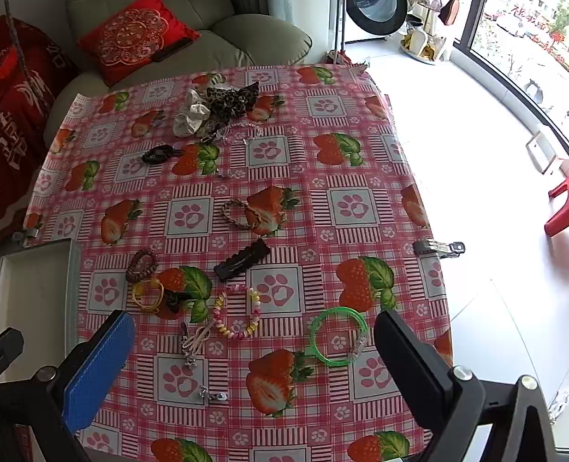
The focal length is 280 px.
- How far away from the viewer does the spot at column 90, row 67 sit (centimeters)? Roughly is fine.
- 87 centimeters.
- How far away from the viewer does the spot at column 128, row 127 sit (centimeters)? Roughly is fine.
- 53 centimeters.
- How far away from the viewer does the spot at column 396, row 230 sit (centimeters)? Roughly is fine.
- 42 centimeters.
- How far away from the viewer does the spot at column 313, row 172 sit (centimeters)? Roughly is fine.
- 46 centimeters.
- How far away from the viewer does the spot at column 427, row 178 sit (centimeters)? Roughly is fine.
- 122 centimeters.
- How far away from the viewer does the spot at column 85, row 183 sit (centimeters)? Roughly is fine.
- 46 centimeters.
